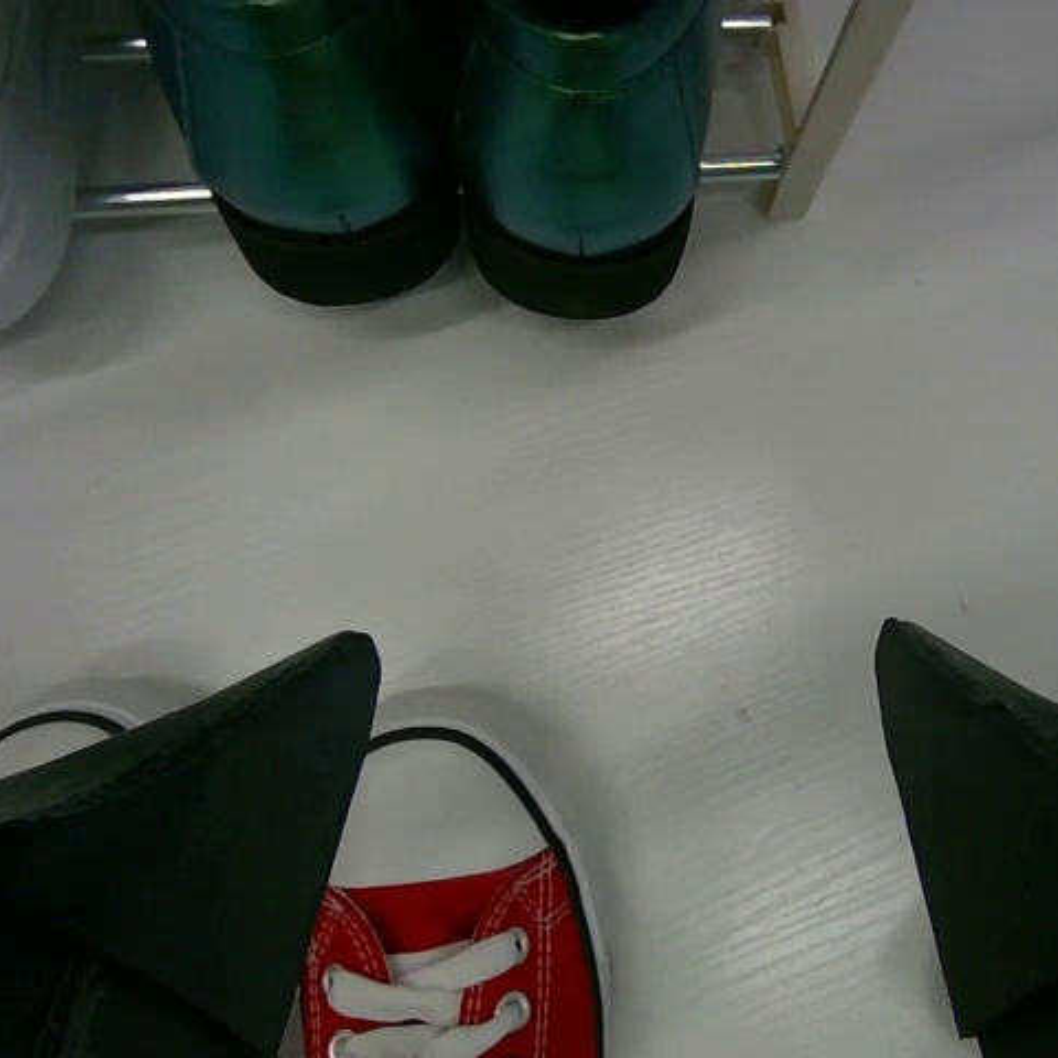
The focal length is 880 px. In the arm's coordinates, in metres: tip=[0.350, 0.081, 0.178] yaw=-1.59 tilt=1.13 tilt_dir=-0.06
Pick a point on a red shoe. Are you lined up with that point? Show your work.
Red shoe: pixel (457, 942)
Spot straight below the gripper: (607, 706)
Gap right in the image: about -0.041 m
Gap up in the image: about -0.066 m
Image right, in the arm's axes = (cos(yaw), sin(yaw)) = (cos(-1.59), sin(-1.59)) = (-0.019, -1.000)
Image up, in the arm's axes = (-sin(yaw), cos(yaw)) = (1.000, -0.019)
Move = gap right * image right + gap up * image up = -0.041 * (-0.019, -1.000) + (-0.066) * (1.000, -0.019) = (-0.065, 0.042) m
Target = tip + move = (0.350, 0.081) + (-0.065, 0.042) = (0.285, 0.123) m
Distance to move = sqrt((-0.065)^2 + 0.042^2) = 0.077 m
Lined up (within 0.02 m)? 0.077 >= 0.02, so no
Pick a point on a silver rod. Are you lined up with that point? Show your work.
Silver rod: pixel (104, 49)
Spot straight below the gripper: (607, 706)
Gap right in the image: about -0.171 m
Gap up in the image: about 0.214 m
Image right, in the arm's axes = (cos(yaw), sin(yaw)) = (cos(-1.59), sin(-1.59)) = (-0.019, -1.000)
Image up, in the arm's axes = (-sin(yaw), cos(yaw)) = (1.000, -0.019)
Move = gap right * image right + gap up * image up = -0.171 * (-0.019, -1.000) + 0.214 * (1.000, -0.019) = (0.217, 0.167) m
Target = tip + move = (0.350, 0.081) + (0.217, 0.167) = (0.567, 0.248) m
Distance to move = sqrt(0.217^2 + 0.167^2) = 0.274 m
Lined up (within 0.02 m)? 0.274 >= 0.02, so no
